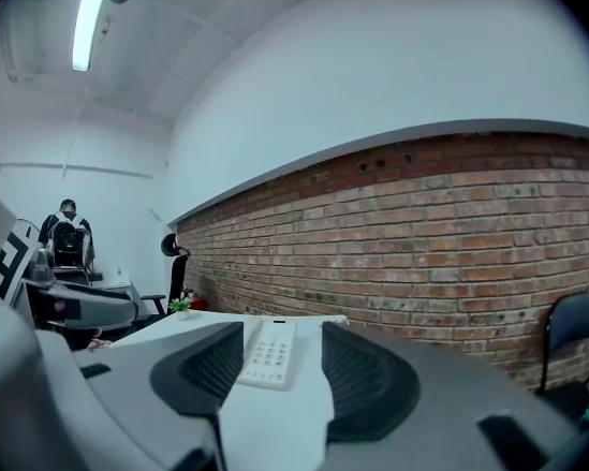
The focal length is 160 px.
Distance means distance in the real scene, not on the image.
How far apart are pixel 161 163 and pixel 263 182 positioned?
206.5cm

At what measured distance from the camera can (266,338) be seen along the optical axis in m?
0.38

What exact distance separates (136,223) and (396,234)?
8.493 feet

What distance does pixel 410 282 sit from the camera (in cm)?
54.0

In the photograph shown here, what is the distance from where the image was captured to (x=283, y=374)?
0.27 m

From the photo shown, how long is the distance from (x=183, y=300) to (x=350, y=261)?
0.74 metres

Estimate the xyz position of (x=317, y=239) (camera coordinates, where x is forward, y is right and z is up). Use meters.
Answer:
(0.768, 0.107, -0.020)

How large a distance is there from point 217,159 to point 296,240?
84.4 centimetres

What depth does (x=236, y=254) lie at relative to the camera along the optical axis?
1.11 m

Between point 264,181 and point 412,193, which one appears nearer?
point 412,193

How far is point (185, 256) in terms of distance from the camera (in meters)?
1.05

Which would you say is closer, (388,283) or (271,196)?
(388,283)

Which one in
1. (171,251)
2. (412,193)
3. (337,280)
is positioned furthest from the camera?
(171,251)

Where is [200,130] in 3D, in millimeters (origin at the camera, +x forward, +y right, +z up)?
(1284, -897, 1040)

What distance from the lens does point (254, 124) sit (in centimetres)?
83.5

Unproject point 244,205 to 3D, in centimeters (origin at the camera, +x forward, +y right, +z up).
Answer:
(107.5, -34.5, 20.9)

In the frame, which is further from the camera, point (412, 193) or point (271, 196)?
point (271, 196)

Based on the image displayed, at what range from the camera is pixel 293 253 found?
2.755 ft

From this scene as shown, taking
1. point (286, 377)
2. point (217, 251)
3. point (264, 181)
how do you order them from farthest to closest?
point (217, 251)
point (264, 181)
point (286, 377)

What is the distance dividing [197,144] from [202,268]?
47.78 inches

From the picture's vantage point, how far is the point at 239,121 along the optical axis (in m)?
0.92

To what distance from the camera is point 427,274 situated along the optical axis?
50.6cm

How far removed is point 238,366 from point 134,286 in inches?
95.26
